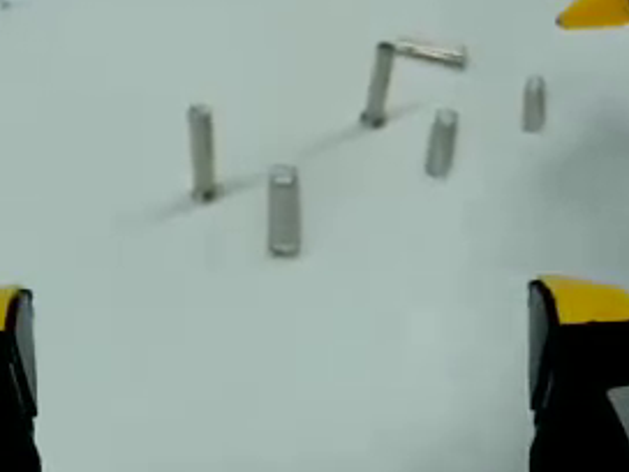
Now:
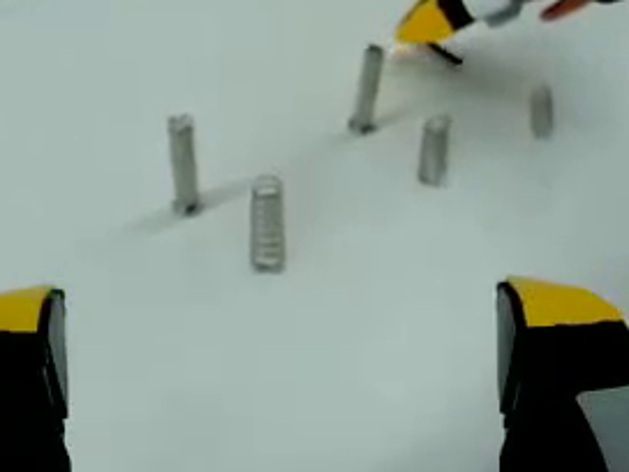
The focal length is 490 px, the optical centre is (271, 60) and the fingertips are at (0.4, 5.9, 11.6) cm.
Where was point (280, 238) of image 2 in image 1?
[296, 225]
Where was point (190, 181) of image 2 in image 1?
[208, 170]
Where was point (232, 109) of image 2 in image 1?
[246, 101]
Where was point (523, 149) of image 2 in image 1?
[530, 144]
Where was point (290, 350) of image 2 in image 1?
[303, 334]
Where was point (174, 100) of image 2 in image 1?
[189, 91]
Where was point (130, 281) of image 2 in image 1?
[147, 265]
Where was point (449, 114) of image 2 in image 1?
[457, 109]
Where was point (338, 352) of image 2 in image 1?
[351, 337]
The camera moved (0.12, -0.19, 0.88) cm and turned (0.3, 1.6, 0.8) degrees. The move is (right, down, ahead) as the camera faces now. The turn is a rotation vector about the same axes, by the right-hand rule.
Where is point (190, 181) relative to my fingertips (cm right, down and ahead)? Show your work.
Match in image 1: (208, 170)
Lens distortion: small
With the camera's turn undone = (208, 170) rotated by (-0.3, -1.6, -0.8) degrees = (196, 174)
Disparity in y = 174 - 181 = -7 px, too small to triangulate
Depth by eye ≈ 23.3 cm
Right of the camera ≈ -4.0 cm
Down from the camera ≈ 6.0 cm
From the fingertips = (right, down, depth) - fingertips = (-4.0, 6.0, 23.3) - (0.4, 5.9, 11.6) = (-4.4, 0.1, 11.7) cm
If I closed now, would that point be between the fingertips? no
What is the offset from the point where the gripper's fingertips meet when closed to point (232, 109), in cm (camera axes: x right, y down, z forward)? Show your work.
Match in image 1: (246, 101)
Lens distortion: small
With the camera's turn undone = (246, 101) rotated by (-0.3, -1.6, -0.8) degrees = (233, 104)
Disparity in y = 104 - 109 = -5 px, too small to triangulate
Depth by eye ≈ 32.4 cm
Right of the camera = (x - centre x) · depth / focal length = (232 - 271) · 32.4 / 490 = -2.6 cm
Down from the camera = (y - centre y) · depth / focal length = (109 - 60) · 32.4 / 490 = 3.2 cm
From the fingertips = (right, down, depth) - fingertips = (-2.6, 3.2, 32.4) - (0.4, 5.9, 11.6) = (-3.0, -2.7, 20.8) cm
If I closed now, would that point be between the fingertips? no
